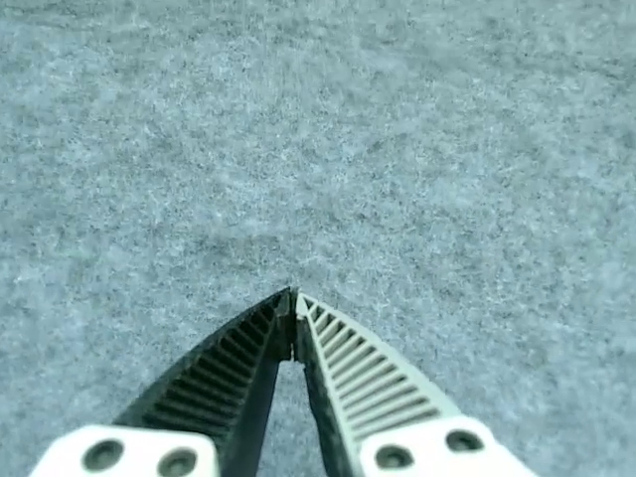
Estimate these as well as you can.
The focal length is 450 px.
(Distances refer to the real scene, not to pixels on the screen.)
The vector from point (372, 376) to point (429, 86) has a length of 11.5 centimeters.
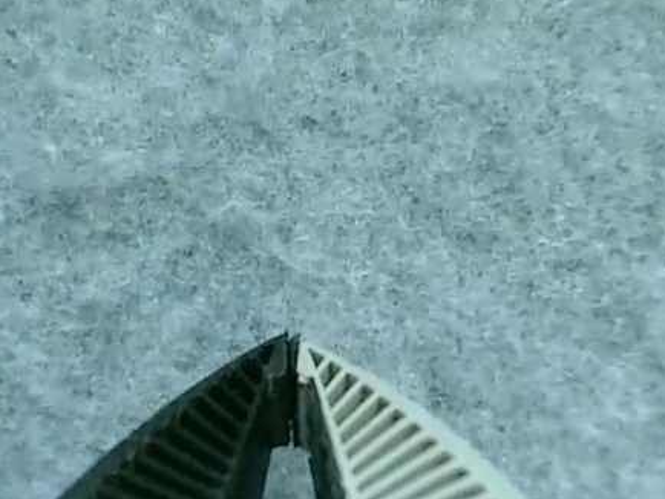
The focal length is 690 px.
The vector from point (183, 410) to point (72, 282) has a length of 4.4 centimeters.
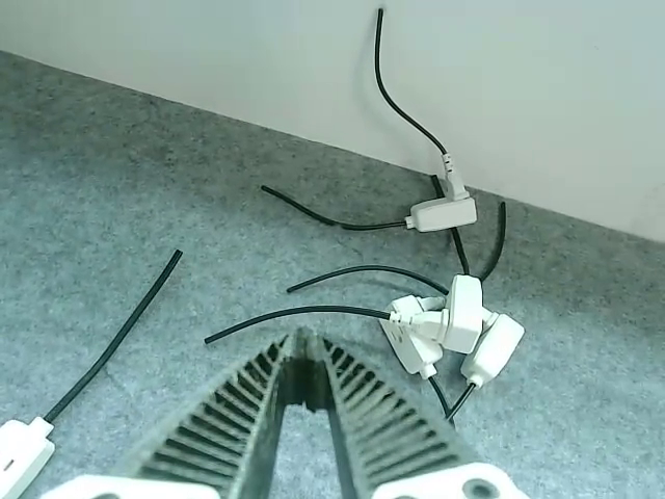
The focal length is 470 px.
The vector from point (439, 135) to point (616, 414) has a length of 25.7 centimeters.
